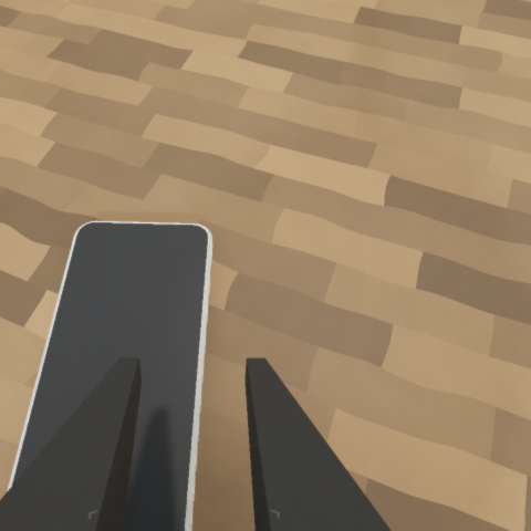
Work out how far the gripper fingertips are from the phone at <145, 319>. 2.0 inches.
how much do we shift the wrist sideways to center the fingers on the surface at <360, 387> 2.7 inches to the right.
How far laterally do the gripper fingers have to travel to be aligned with the surface at <445, 311>? 4.5 inches to the right.
